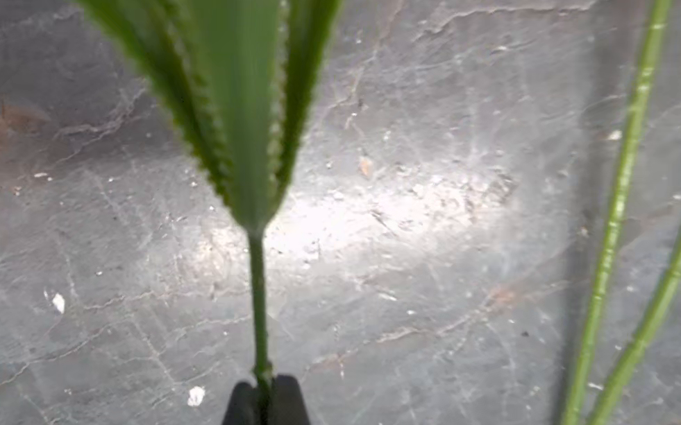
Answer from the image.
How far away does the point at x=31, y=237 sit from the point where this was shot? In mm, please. That's 135 millimeters.
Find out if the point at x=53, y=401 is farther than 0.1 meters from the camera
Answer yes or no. yes
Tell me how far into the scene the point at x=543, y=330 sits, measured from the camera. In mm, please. About 205 millimeters.
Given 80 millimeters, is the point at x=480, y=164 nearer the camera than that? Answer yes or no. no
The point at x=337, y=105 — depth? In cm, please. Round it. 15 centimeters.
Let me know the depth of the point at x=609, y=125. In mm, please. Its depth is about 176 millimeters.
